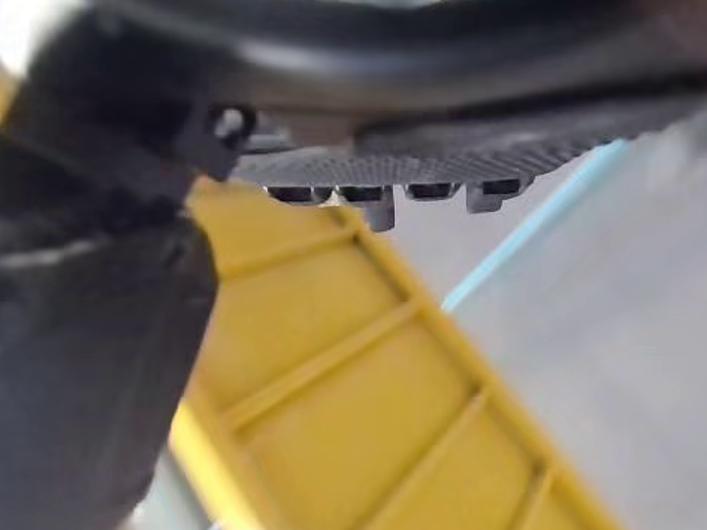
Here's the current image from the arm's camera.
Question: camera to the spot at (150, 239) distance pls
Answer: From the lens, the spot at (150, 239) is about 54 millimeters away.

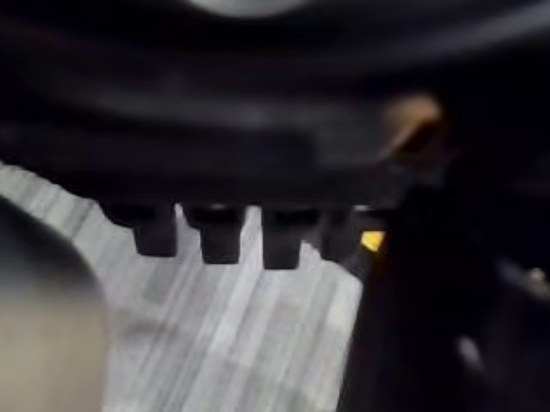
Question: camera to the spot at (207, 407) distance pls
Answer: From the lens, the spot at (207, 407) is about 697 millimeters away.

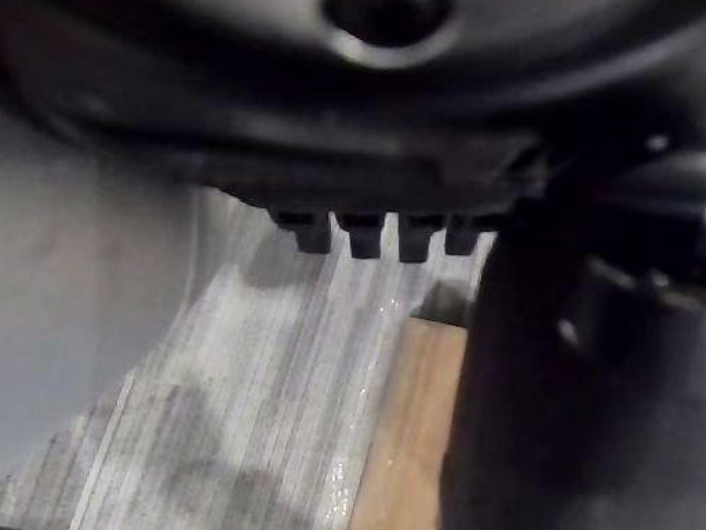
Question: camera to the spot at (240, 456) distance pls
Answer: From the lens, the spot at (240, 456) is about 676 millimeters away.

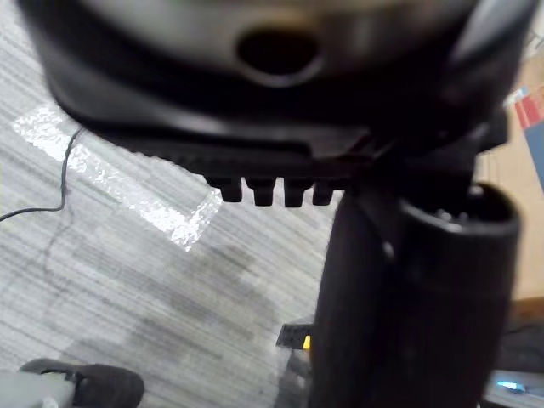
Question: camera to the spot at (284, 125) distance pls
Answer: From the lens, the spot at (284, 125) is about 50 millimeters away.

